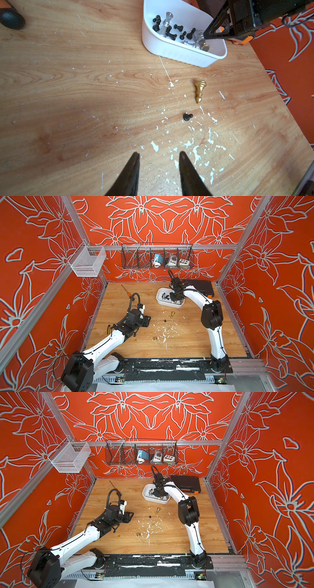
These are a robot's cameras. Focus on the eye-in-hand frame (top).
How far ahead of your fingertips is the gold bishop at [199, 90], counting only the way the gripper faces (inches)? About 7.9 in
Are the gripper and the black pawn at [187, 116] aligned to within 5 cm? No
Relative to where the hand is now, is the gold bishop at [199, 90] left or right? Right
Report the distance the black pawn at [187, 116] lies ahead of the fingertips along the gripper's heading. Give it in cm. About 14.0 cm
